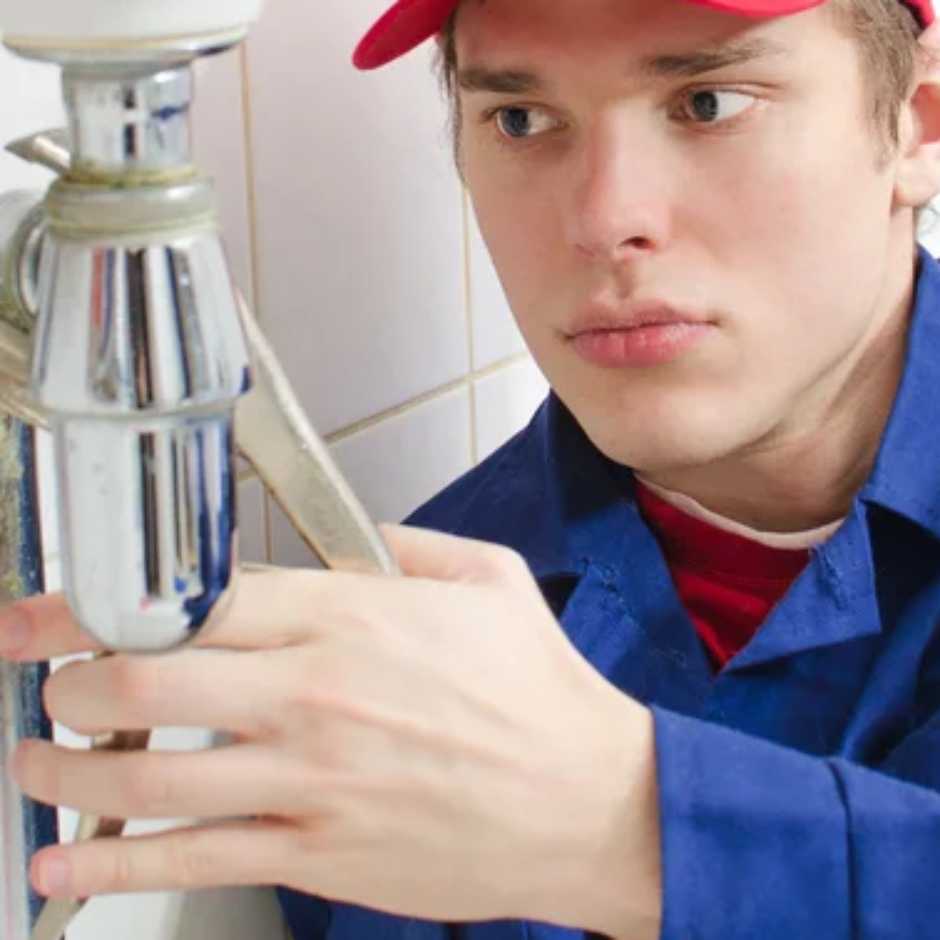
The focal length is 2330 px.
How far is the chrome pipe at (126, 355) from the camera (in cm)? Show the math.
Edges: (138, 60), (138, 654)
Physical size ~ 15.2 cm
Size in the image = 654 - 60 = 594 px
Distance = focal length * physical size / size in the image = 2330 * 15.2 / 594 = 59.6 cm
